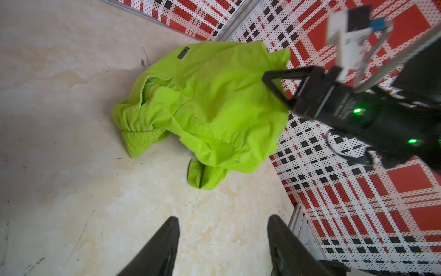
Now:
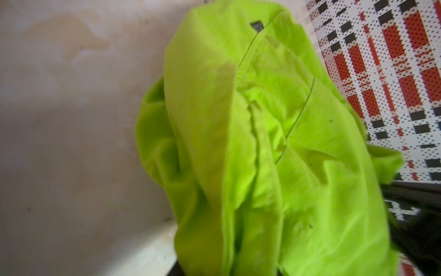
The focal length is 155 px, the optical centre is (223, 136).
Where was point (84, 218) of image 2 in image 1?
[78, 149]
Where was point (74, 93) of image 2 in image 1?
[72, 100]
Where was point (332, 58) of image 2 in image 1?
hidden
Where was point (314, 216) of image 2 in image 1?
[181, 138]
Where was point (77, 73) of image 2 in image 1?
[74, 93]
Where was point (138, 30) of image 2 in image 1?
[102, 75]
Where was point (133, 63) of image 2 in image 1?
[100, 89]
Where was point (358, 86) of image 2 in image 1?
hidden
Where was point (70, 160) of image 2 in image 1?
[71, 126]
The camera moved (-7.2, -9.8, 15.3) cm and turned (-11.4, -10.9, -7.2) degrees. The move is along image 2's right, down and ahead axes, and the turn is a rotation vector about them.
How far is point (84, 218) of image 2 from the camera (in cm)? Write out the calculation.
Same point in image 1: (78, 149)
Lens distortion: small, but non-square pixels can throw off triangulation
Depth by eye ≈ 9.3 cm
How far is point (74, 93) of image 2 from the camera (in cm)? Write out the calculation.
Same point in image 1: (72, 100)
Lens distortion: small
Without the rotation = (72, 100) rotated by (11.4, 10.9, 7.2) degrees = (119, 58)
Disparity in x = 119 − 74 = 45 px
Pixels from centre = 119 − 223 = -104 px
Depth = (focal length × move right − pixels from centre × move ahead) ÷ disparity = (155 × (-7.2) − (-104) × 15.3) ÷ 45 = (-1116 − (-1591.2)) ÷ 45 = 475.2 ÷ 45 = 10.6 cm
